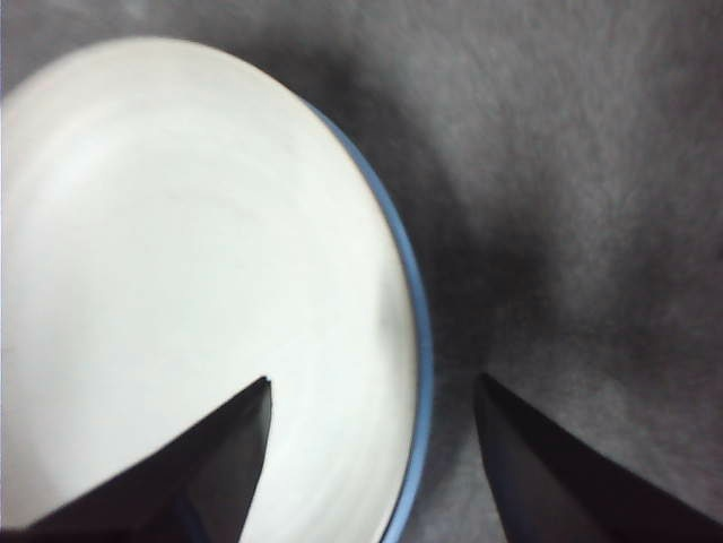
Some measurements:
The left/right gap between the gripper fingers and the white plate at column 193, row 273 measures 6.6 cm to the left.
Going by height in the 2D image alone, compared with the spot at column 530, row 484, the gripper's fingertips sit higher.
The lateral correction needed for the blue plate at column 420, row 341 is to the right.
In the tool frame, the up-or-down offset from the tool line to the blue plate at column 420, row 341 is 0.7 cm up.
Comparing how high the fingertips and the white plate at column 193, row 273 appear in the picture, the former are lower.
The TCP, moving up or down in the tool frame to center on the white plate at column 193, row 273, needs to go 0.3 cm up.
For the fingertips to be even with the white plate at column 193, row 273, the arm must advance 7.2 cm.
